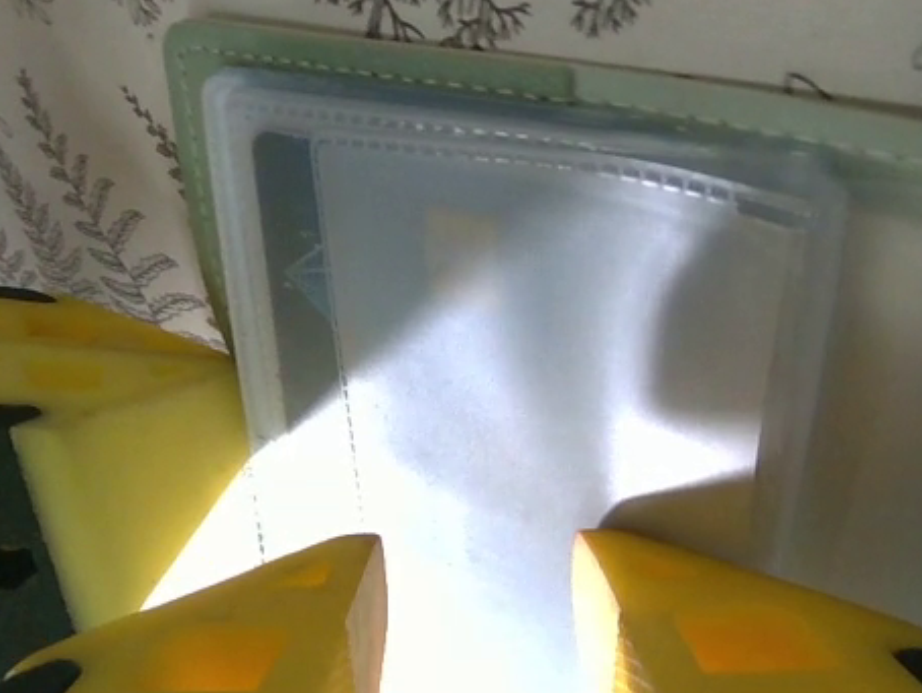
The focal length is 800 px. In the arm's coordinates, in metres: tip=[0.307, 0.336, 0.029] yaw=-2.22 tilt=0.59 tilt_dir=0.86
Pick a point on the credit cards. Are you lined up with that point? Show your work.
Credit cards: pixel (291, 289)
Spot straight below the gripper: (526, 522)
Error right in the picture ≈ -0.037 m
Error up in the picture ≈ 0.025 m
Picture right, in the arm's axes = (cos(yaw), sin(yaw)) = (cos(-2.22), sin(-2.22)) = (-0.605, -0.797)
Picture up, in the arm's axes = (-sin(yaw), cos(yaw)) = (0.797, -0.605)
Move = error right × picture right + error up × picture up = -0.037 × (-0.605, -0.797) + 0.025 × (0.797, -0.605) = (0.042, 0.014) m
Goal = tip + move = (0.307, 0.336) + (0.042, 0.014) = (0.349, 0.350) m
Length of the move = √(0.042² + 0.014²) = 0.044 m
Lined up (within 0.02 m)? 0.044 ≥ 0.02, so no
